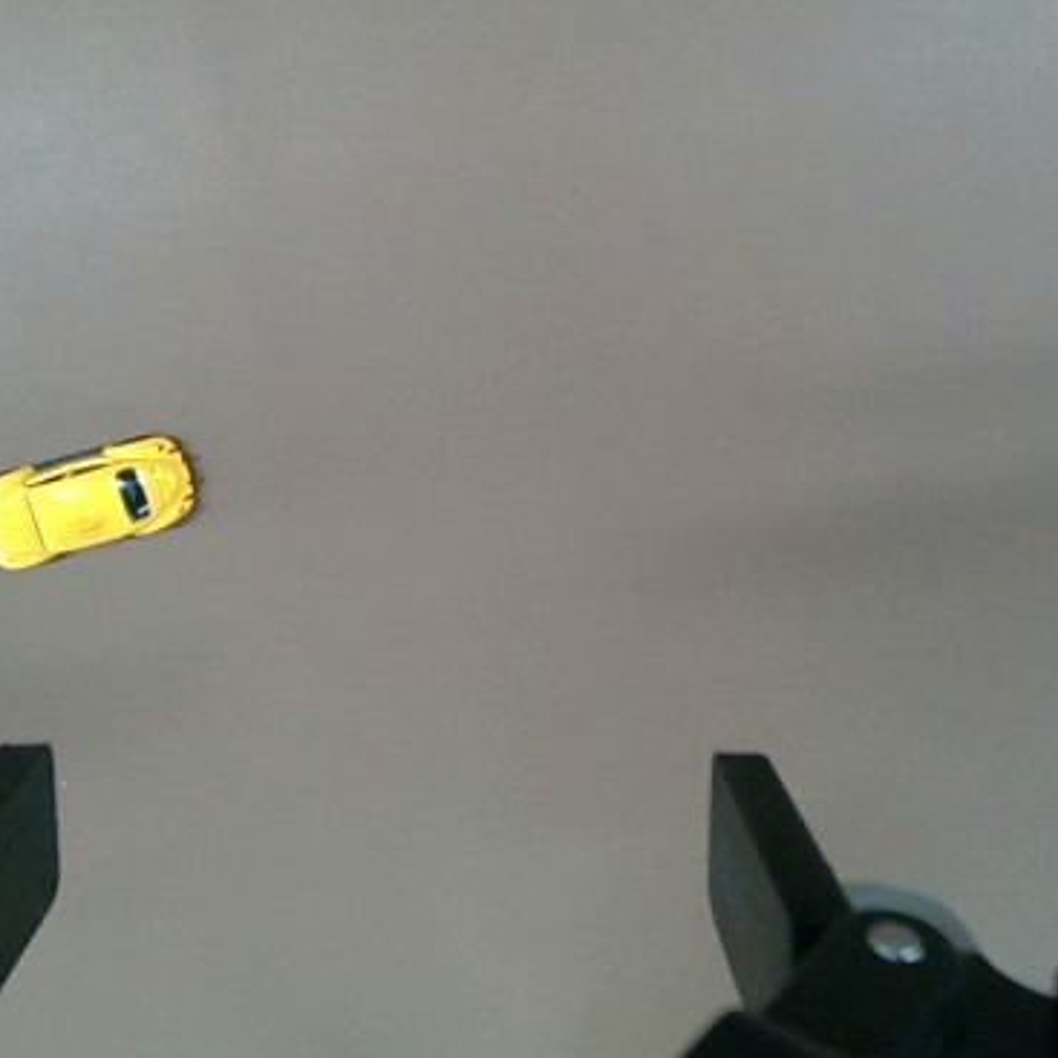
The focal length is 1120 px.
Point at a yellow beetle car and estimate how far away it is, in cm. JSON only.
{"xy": [76, 503], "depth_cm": 52.7}
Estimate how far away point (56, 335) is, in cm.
55.1
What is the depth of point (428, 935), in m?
0.593
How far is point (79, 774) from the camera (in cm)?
58.6
